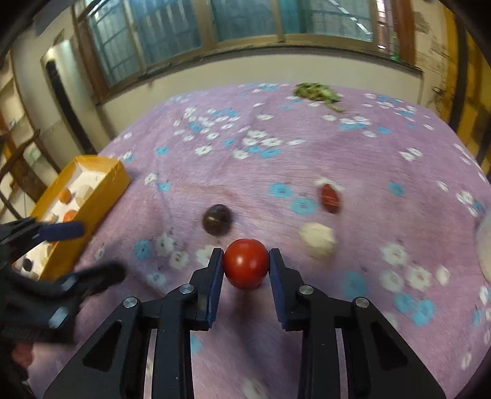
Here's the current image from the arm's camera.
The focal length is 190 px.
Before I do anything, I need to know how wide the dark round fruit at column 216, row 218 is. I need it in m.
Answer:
Just about 0.026 m.
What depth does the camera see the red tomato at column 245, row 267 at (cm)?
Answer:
Around 10.2 cm.
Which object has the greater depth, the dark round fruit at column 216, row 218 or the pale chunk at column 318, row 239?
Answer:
I'd go with the dark round fruit.
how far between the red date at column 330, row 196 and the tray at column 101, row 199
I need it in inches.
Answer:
Around 10.7 in.
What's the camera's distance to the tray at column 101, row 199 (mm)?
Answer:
Looks like 203 mm.
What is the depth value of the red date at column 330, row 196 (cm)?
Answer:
Approximately 15.3 cm.
